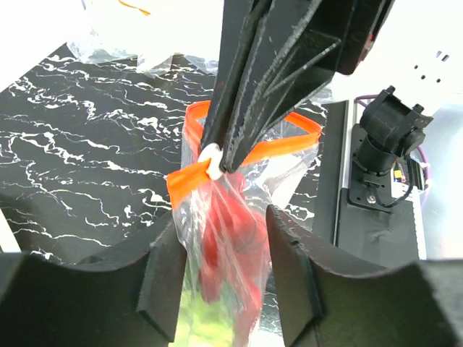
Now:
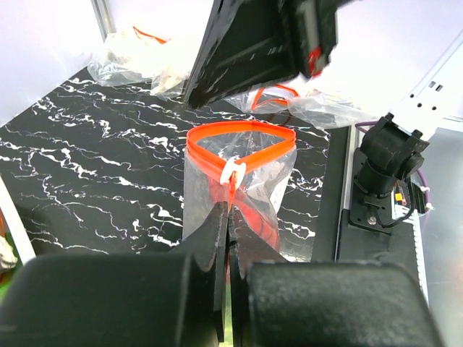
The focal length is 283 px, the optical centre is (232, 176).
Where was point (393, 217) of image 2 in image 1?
[393, 195]
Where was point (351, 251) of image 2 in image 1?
[350, 231]
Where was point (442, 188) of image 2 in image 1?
[441, 163]
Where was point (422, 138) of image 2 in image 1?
[423, 113]
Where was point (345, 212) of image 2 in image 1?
[344, 192]
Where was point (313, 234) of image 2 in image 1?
[312, 215]
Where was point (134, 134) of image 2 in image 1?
[121, 115]
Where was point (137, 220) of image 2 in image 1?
[128, 206]
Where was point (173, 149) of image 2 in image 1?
[163, 130]
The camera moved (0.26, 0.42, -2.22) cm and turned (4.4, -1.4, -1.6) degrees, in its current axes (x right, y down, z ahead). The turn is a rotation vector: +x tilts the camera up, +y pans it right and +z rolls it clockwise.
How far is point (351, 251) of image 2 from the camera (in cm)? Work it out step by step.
Same point in image 1: (350, 231)
Lens distortion: small
Without the rotation = (350, 231) rotated by (-4.4, 1.4, 1.6) degrees = (359, 258)
Shift in x = 359 - 351 = 8 px, too small to triangulate
Depth by eye ~ 44.8 cm
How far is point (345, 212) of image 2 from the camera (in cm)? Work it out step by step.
Same point in image 1: (344, 192)
Lens distortion: small
Without the rotation = (344, 192) rotated by (-4.4, 1.4, 1.6) degrees = (352, 218)
Shift in x = 352 - 345 = 7 px, too small to triangulate
Depth by eye ~ 49.5 cm
